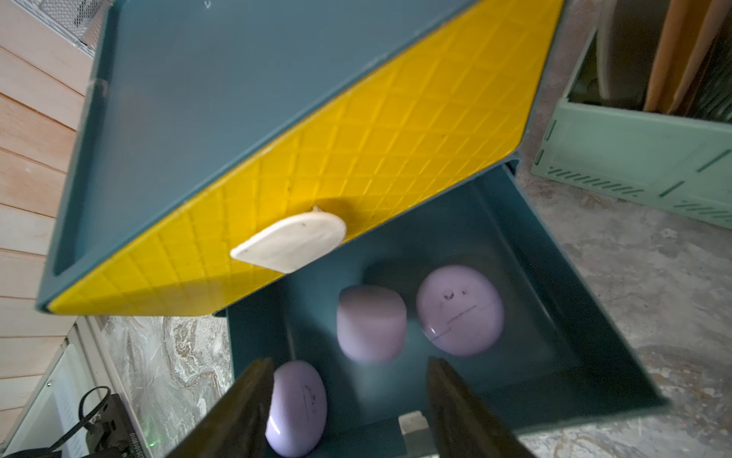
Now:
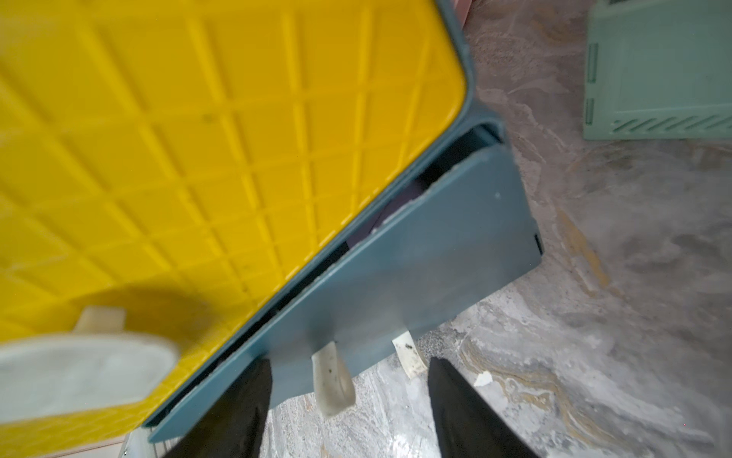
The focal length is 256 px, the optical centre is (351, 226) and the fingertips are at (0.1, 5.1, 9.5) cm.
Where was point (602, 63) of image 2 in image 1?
[555, 131]
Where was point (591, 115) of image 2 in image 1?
[538, 159]
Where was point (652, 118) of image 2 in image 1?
[569, 171]
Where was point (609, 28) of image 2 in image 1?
[564, 115]
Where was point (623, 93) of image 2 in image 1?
[560, 152]
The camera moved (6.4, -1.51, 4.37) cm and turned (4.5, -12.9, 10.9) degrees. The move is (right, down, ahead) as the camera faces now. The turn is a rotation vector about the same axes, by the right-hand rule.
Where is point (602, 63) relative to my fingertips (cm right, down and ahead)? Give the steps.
Match in image 1: (555, 131)
Lens distortion: small, but non-square pixels can throw off triangulation
Depth by eye: about 11.4 cm
Right of the camera: about 11.2 cm
Down from the camera: about -6.8 cm
Offset = (right, down, depth) - fingertips = (11.2, -6.8, 11.4) - (0.1, 5.1, 9.5) = (11.1, -11.9, 1.9) cm
Between the fingers? no
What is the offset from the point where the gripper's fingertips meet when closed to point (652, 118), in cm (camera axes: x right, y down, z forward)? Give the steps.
Match in image 1: (569, 171)
Lens distortion: small, but non-square pixels can throw off triangulation
Depth by eye: about 13.1 cm
Right of the camera: about 15.5 cm
Down from the camera: about -5.1 cm
Offset = (right, down, depth) - fingertips = (15.5, -5.1, 13.1) - (0.1, 5.1, 9.5) = (15.4, -10.2, 3.6) cm
Between the fingers? no
